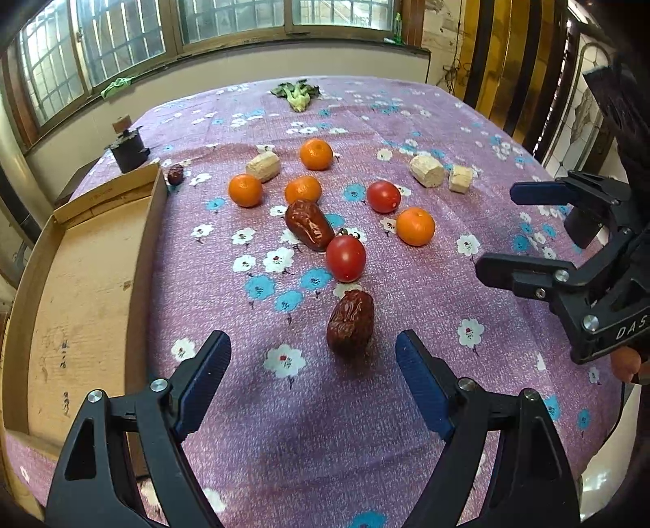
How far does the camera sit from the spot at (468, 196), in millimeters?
245 millimetres.
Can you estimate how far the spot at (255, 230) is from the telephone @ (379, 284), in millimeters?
Not in frame.
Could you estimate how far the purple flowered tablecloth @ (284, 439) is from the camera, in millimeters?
119 millimetres.
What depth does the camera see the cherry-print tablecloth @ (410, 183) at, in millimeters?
No cherry-print tablecloth in view.
